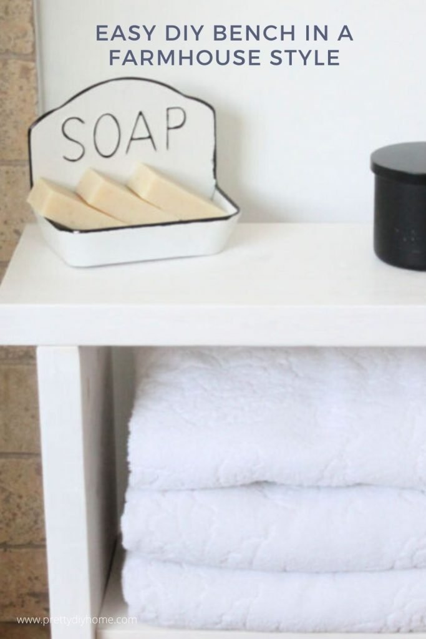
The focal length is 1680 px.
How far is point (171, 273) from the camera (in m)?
1.253
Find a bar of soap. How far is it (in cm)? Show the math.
Pixel: (118, 201)
Opposite edges: (79, 181), (175, 221)
Size in the image = √((175 − 79)² + (221 − 181)²) = 104 px
True size ≈ 7.8 cm
Distance = focal length × true size / size in the image = 1680 × 7.8 / 104 = 126.0 cm
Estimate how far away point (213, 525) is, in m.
1.233
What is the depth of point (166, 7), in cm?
133.6
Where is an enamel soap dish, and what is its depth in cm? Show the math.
Pixel: (116, 153)
Opposite edges: (63, 105), (222, 248)
Size in the image = √((222 − 63)² + (248 − 105)²) = 214 px
True size ≈ 16.8 cm
Distance = focal length × true size / size in the image = 1680 × 16.8 / 214 = 131.9 cm
